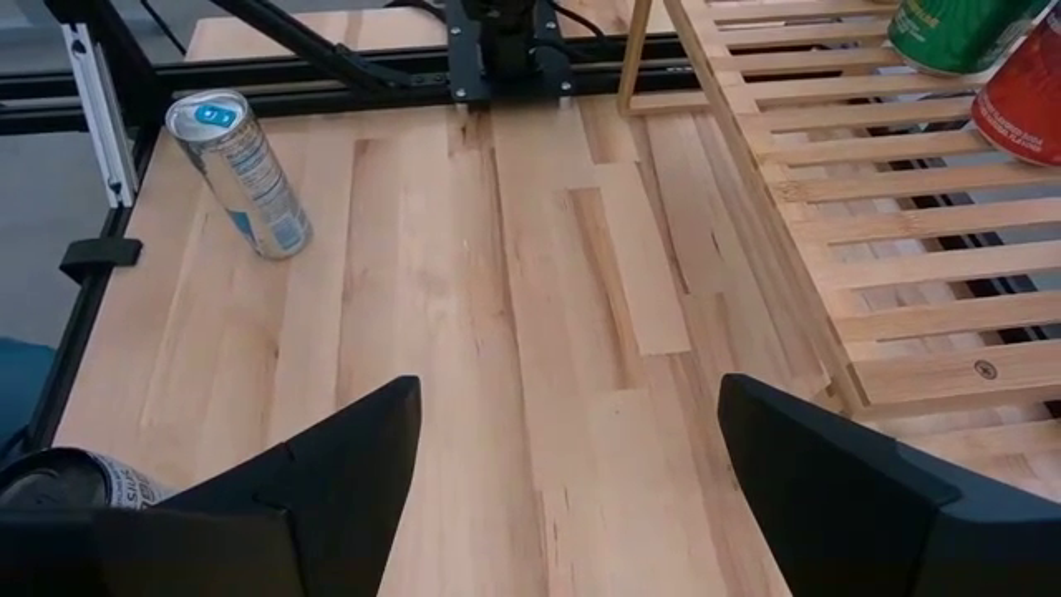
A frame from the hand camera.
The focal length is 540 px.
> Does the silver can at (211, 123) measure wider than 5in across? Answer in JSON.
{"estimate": false}
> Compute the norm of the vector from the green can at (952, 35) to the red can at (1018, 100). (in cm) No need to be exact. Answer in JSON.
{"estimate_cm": 6}
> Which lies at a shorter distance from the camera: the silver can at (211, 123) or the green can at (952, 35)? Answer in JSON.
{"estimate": "green can"}
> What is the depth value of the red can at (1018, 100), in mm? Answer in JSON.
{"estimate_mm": 274}
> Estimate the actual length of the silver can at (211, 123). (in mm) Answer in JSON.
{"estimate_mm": 138}
